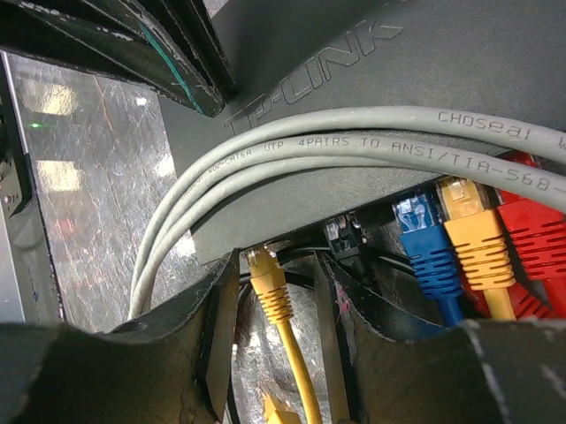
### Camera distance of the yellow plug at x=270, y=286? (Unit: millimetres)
Somewhere near 149mm.

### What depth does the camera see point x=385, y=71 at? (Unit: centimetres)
The depth is 10.4cm.

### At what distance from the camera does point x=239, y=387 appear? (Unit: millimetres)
Estimated at 194mm.

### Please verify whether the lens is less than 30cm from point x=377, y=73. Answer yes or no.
Yes.

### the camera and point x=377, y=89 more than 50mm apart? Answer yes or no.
Yes.

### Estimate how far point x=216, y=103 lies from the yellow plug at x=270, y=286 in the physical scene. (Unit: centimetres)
It's about 7.8cm.

